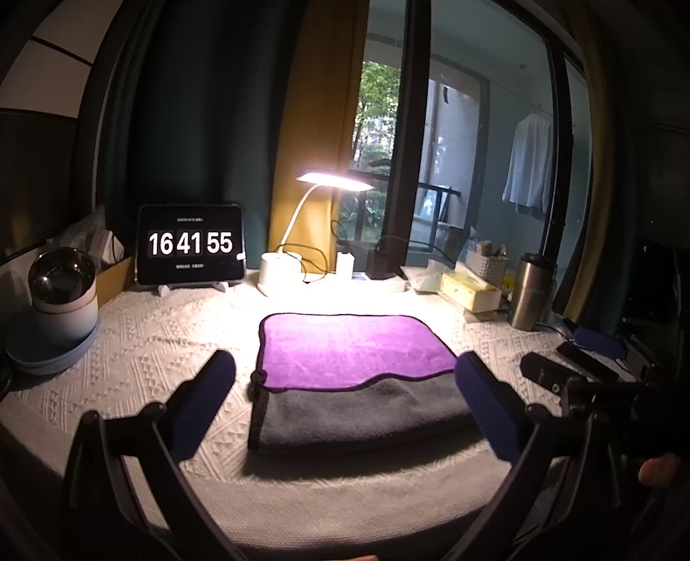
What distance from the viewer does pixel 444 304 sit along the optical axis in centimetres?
61.3

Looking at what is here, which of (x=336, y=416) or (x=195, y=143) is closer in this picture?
(x=336, y=416)

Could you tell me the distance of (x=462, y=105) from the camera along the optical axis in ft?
6.983

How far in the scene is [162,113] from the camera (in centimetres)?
41.2

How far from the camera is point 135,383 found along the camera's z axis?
0.225 m

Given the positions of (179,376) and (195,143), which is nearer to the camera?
(179,376)

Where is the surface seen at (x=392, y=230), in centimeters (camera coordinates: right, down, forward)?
(14.6, -14.4, 77.4)

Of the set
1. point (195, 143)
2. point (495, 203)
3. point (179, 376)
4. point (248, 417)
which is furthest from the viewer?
point (495, 203)

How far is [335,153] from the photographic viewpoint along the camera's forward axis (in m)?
0.552

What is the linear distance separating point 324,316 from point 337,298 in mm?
101

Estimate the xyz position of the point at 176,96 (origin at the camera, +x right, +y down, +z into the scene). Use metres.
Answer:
(-0.385, -0.420, 0.405)

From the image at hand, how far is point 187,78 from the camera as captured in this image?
1.293 feet

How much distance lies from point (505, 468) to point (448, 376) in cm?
15.8

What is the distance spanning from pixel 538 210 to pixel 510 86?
1312mm

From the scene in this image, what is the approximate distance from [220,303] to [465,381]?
46.0cm

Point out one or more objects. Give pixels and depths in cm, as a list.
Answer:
- towel (354,358): 36.4 cm

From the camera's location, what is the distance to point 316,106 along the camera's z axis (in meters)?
0.486

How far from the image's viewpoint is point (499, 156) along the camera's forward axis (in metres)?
1.950
